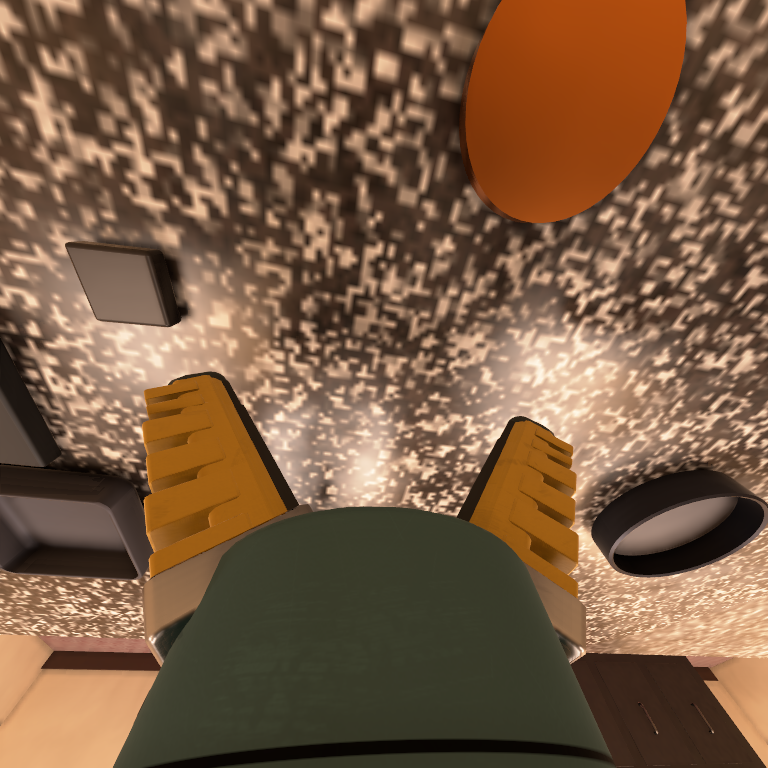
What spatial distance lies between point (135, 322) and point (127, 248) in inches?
1.22

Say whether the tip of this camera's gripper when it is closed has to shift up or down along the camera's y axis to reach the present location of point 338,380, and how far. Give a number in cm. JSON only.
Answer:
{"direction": "up", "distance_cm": 2.0}

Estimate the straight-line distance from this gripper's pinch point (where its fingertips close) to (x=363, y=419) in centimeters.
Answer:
4.8

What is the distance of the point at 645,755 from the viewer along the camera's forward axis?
2192 mm

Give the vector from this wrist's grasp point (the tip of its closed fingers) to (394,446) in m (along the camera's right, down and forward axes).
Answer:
(0.012, 0.023, 0.059)

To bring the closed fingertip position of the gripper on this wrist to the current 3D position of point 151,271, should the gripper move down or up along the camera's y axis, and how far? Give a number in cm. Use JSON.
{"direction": "up", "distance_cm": 6.4}

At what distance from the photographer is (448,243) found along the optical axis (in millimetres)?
118

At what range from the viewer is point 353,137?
9.9 cm

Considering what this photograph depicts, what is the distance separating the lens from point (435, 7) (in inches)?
3.33

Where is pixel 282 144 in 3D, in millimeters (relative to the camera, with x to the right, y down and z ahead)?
(-38, -89, 100)

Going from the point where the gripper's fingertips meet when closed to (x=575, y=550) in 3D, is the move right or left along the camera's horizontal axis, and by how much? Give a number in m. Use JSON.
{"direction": "right", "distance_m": 0.050}

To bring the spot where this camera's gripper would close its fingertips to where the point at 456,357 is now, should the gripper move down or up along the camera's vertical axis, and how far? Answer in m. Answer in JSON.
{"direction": "up", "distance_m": 0.032}

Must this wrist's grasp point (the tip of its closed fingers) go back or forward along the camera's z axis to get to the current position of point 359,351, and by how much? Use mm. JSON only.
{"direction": "forward", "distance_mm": 25}

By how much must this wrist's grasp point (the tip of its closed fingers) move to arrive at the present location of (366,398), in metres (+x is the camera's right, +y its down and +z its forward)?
(-0.005, -0.009, 0.040)

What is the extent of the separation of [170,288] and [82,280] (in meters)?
0.030

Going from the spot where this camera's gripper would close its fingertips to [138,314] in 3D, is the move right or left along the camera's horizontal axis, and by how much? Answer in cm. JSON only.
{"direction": "left", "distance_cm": 10.3}

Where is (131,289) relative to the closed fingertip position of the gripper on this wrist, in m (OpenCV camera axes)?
(-0.101, -0.057, -0.003)

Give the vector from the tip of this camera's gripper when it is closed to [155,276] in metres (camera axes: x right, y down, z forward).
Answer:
(-0.090, -0.062, -0.005)

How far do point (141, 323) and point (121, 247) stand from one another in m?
0.031

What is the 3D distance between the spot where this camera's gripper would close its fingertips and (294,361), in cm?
5.8
